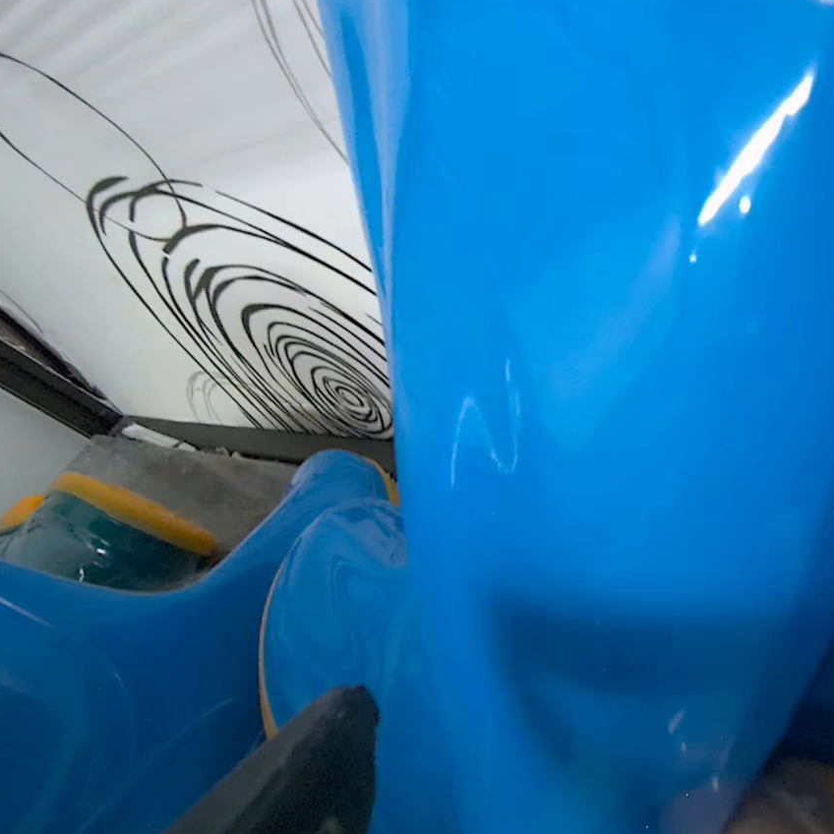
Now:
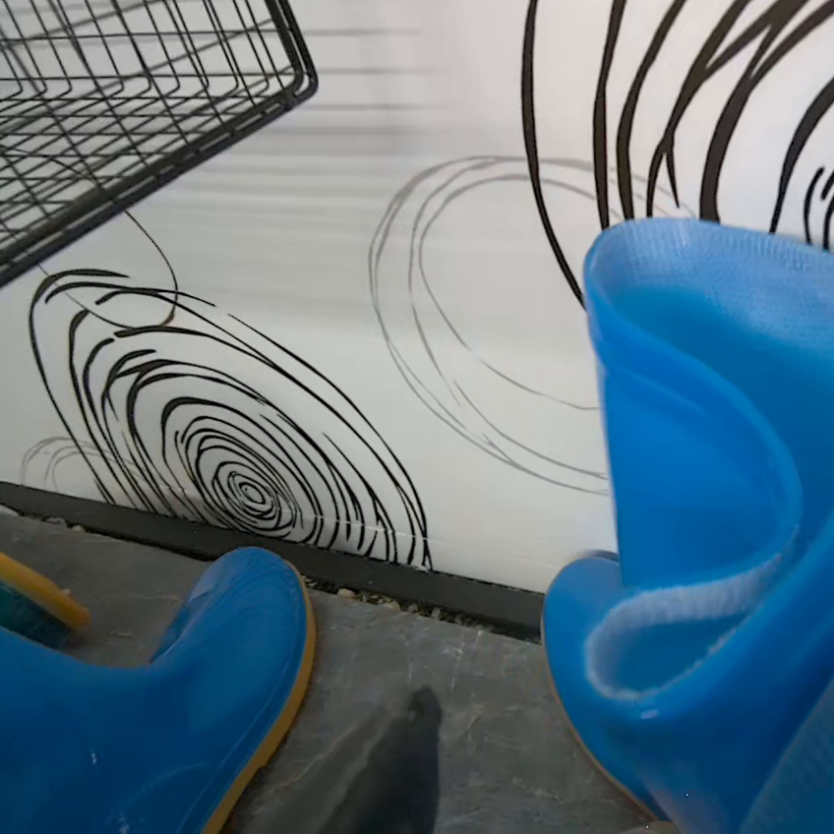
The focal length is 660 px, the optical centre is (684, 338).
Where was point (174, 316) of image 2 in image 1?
[184, 211]
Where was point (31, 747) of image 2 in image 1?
[53, 688]
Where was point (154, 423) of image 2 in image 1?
[245, 340]
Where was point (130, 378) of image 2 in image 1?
[202, 296]
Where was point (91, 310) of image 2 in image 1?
[134, 229]
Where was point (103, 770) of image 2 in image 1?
[143, 705]
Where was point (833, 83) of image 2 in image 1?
out of view
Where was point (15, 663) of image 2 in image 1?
[22, 600]
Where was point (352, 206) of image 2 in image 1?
out of view
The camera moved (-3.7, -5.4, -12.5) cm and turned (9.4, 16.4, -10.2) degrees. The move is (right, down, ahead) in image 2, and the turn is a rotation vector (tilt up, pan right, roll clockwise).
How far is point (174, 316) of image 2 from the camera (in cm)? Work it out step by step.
In image 1: (184, 211)
Lens distortion: small, but non-square pixels can throw off triangulation
Depth by eye ≈ 40.0 cm
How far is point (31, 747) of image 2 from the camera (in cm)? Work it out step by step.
In image 1: (53, 688)
Lens distortion: small, but non-square pixels can throw off triangulation
Depth by eye ≈ 26.9 cm
